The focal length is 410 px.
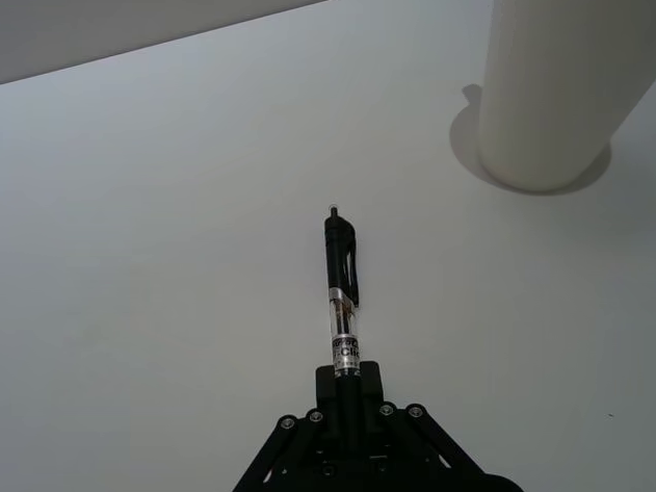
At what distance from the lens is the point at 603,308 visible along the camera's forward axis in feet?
0.60

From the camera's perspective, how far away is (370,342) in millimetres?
183

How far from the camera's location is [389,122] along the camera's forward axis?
257mm

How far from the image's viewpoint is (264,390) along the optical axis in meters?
0.18

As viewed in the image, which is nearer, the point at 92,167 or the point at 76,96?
the point at 92,167

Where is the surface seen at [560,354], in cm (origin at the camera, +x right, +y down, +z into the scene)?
(10.0, 4.6, 17.5)

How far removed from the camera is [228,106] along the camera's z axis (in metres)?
0.28

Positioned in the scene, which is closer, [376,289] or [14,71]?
[376,289]

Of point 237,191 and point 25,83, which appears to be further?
point 25,83

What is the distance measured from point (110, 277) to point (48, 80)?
0.672 ft

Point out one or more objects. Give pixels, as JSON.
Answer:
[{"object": "pen", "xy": [342, 293]}]

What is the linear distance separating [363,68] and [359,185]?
0.369 ft

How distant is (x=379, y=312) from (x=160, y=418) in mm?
106

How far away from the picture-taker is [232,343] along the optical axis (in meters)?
0.19

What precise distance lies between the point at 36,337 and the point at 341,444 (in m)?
0.15

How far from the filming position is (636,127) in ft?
0.78

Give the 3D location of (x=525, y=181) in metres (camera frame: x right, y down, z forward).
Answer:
(0.106, -0.035, 0.218)

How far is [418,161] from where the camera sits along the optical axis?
0.24 meters
